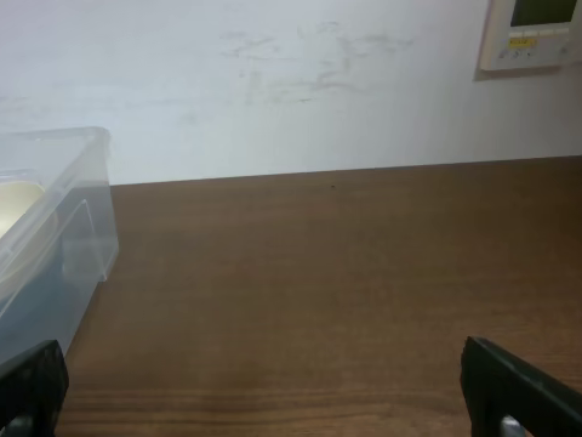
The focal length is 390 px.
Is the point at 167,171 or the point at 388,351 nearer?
the point at 388,351

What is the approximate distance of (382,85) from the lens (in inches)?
22.38

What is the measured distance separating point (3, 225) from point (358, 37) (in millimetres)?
489

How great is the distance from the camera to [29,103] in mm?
532

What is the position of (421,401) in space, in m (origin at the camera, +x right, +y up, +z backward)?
(0.090, -0.127, -0.281)

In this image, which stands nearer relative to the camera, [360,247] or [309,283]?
[309,283]

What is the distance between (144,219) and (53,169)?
0.134 metres

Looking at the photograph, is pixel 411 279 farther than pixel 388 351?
Yes

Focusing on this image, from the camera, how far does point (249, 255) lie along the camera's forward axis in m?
0.435

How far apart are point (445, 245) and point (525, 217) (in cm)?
12.7

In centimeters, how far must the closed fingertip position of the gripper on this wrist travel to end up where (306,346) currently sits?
24.0

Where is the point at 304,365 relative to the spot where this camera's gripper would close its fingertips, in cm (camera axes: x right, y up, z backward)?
(1.9, -7.9, -21.1)

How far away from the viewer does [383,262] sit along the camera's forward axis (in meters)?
0.420

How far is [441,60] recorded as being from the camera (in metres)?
0.558

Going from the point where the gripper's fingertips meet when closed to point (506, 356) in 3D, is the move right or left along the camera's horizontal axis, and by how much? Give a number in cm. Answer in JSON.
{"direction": "right", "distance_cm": 5.3}

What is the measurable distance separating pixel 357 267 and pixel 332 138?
0.833 feet

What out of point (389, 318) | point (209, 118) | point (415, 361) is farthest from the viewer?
point (209, 118)

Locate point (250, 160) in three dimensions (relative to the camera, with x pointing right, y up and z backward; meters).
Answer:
(-0.064, 0.089, -0.607)

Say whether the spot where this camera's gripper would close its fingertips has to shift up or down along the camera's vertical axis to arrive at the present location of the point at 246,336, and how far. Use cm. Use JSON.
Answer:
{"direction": "down", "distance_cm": 6.5}

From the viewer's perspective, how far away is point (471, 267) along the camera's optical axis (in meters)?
0.414

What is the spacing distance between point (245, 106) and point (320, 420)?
1.412 ft

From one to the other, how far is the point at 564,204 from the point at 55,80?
69.7 cm

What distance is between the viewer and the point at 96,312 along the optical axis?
0.355 metres

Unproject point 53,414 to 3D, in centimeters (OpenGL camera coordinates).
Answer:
(-5.6, -4.7, -8.8)

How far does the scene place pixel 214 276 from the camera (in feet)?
1.319

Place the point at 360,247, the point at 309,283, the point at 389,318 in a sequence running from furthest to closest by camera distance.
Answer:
the point at 360,247
the point at 309,283
the point at 389,318

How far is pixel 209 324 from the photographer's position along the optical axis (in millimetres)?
342
